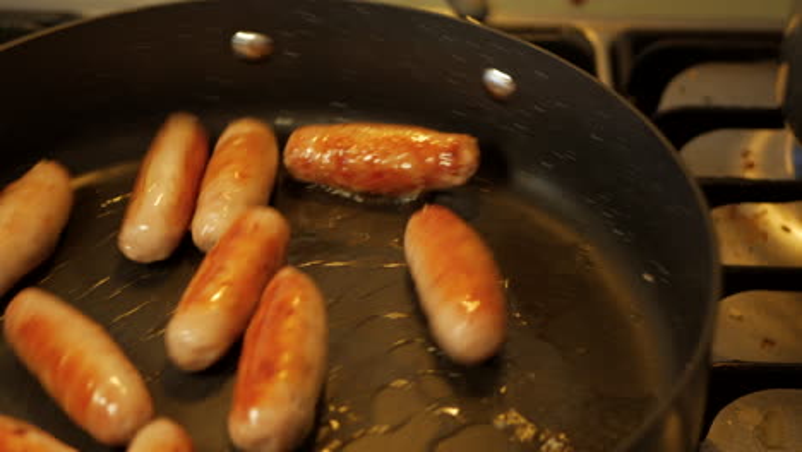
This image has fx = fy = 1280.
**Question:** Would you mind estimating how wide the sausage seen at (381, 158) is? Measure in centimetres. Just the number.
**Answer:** 3.2

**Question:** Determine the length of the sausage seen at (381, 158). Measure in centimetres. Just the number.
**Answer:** 8.8

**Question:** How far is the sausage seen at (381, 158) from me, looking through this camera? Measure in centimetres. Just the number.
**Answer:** 58.6

